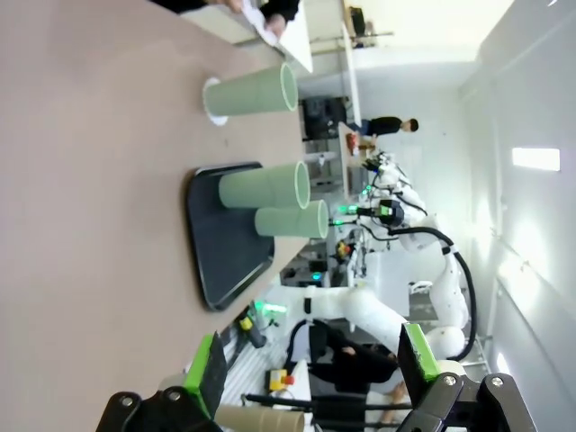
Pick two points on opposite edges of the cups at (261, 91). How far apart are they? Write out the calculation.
Actual span ≈ 18.3 cm
Edge pixels: (202, 104), (297, 84)
Span in the image = sqrt((297 - 202)^2 + (104 - 84)^2) = 97 px
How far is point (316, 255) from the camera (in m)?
2.657
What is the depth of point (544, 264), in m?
2.614
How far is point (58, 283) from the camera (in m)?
0.288
